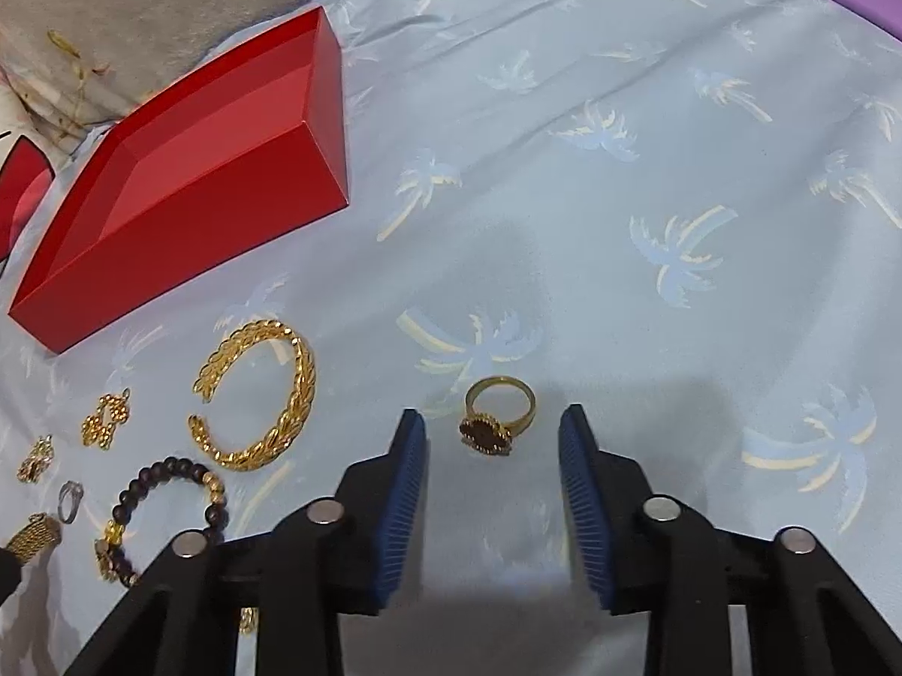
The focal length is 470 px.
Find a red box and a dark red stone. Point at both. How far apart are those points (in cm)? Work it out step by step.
Red box: pixel (206, 187), depth ≈ 17.4 cm
Dark red stone: pixel (485, 434), depth ≈ 12.8 cm
Difference in the image plane ≈ 15.4 cm
Depth difference = 17.4 − 12.8 = 4.6 cm
Total distance = √(difference in the image plane² + depth difference²) = √(15.4² + 4.6²) = 16.1 cm
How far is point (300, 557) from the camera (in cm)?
6.4
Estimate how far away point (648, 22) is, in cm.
27.5
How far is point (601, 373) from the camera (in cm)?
13.6
